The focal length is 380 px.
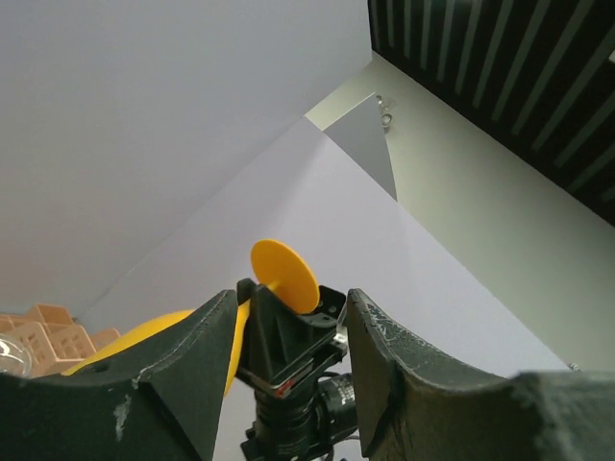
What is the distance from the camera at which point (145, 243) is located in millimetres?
1080

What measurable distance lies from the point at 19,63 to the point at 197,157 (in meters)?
0.427

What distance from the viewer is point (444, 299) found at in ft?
3.022

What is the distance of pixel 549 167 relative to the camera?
2149mm

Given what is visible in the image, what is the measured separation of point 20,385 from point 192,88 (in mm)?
879

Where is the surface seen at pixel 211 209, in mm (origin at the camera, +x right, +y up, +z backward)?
(-299, 72, -1114)

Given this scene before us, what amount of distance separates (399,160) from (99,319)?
188.7cm

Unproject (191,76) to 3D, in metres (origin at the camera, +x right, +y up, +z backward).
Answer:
(-0.258, 0.337, -0.795)

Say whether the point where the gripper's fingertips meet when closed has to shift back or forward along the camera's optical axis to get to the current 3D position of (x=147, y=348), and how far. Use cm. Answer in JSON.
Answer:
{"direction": "back", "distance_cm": 6.2}

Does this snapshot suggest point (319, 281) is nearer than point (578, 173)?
Yes

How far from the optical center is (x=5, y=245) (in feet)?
2.601

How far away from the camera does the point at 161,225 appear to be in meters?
1.072

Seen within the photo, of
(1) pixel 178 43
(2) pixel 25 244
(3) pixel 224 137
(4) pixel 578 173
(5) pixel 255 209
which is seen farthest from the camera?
(4) pixel 578 173

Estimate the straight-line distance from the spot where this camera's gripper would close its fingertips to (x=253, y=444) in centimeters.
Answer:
32.8

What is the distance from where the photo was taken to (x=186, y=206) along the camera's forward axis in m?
1.083

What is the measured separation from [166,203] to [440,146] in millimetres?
1867

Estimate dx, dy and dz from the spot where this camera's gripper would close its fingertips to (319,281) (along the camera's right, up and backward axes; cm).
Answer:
(2.7, -10.2, -84.3)

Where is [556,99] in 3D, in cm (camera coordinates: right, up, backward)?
(119.8, 65.9, -181.0)

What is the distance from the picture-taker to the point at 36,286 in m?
0.927

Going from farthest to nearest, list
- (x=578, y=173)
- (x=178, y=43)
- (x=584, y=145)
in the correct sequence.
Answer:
(x=578, y=173) → (x=584, y=145) → (x=178, y=43)

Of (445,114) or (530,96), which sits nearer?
(530,96)

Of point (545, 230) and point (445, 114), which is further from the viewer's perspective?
point (445, 114)

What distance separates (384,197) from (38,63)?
78.1 cm

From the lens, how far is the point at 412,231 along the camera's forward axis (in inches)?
38.41

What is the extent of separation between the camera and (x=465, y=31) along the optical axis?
1.951m

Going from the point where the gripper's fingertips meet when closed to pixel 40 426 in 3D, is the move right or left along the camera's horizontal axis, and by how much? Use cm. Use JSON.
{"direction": "left", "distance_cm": 2.4}

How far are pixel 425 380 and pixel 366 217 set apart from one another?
3.146ft
